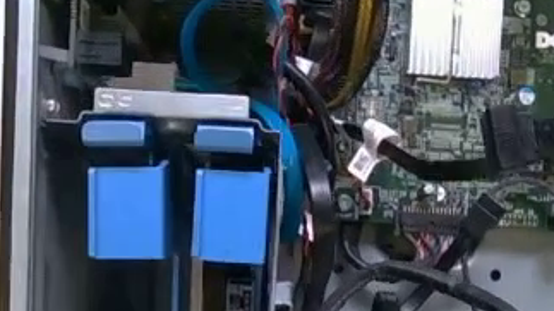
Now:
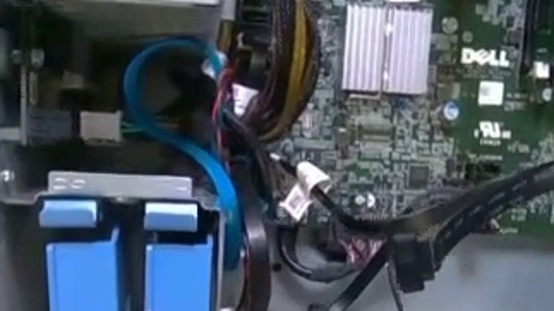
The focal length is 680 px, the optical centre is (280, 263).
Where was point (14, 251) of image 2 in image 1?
[55, 189]
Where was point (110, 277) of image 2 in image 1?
[156, 208]
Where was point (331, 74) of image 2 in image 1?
[397, 59]
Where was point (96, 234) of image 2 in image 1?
[144, 158]
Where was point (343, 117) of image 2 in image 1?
[410, 104]
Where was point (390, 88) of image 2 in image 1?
[460, 72]
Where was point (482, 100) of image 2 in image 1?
out of view
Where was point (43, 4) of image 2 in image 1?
out of view
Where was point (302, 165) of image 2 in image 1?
[369, 123]
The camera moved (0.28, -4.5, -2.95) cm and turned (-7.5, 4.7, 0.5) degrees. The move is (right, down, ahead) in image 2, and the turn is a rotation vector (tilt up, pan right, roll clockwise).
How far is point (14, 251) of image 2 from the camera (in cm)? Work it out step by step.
Same point in image 1: (55, 189)
Lens distortion: small
Without the rotation = (55, 189) rotated by (7.5, -4.7, -0.5) degrees = (-16, 96)
Parallax in y = 96 - 251 = -155 px
Pixels from centre = 96 - 263 = -167 px
Depth = (focal length * move down - pixels from centre * move ahead) / parallax = (680 * (-4.5) - (-167) * (-2.95)) / (-155) = (-3060 - 492.65) / (-155) = -3552.65 / (-155) = 22.9 cm
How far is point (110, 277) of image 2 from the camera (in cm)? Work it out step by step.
Same point in image 1: (156, 208)
Lens distortion: small
Without the rotation = (156, 208) rotated by (7.5, -4.7, -0.5) degrees = (93, 116)
Parallax in y = 116 - 277 = -161 px
Pixels from centre = 116 - 263 = -147 px
Depth = (focal length * move down - pixels from centre * move ahead) / parallax = (680 * (-4.5) - (-147) * (-2.95)) / (-161) = (-3060 - 433.65) / (-161) = -3493.65 / (-161) = 21.7 cm
